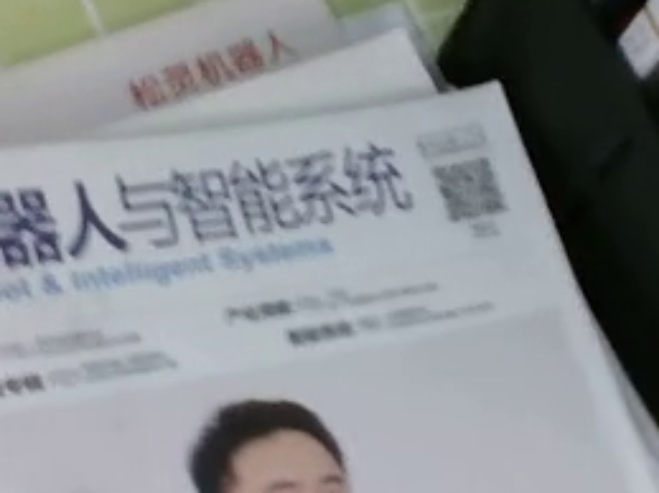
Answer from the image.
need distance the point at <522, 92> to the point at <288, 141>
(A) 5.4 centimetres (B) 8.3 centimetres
B

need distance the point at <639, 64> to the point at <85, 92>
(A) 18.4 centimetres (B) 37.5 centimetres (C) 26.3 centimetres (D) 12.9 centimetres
A

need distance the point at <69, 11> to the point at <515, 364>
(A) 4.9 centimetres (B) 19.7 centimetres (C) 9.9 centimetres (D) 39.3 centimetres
B

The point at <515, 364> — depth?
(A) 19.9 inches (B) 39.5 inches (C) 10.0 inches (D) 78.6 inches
A

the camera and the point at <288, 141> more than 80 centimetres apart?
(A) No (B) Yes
A

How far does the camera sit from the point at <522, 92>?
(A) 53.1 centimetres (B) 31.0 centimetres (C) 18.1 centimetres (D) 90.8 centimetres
A

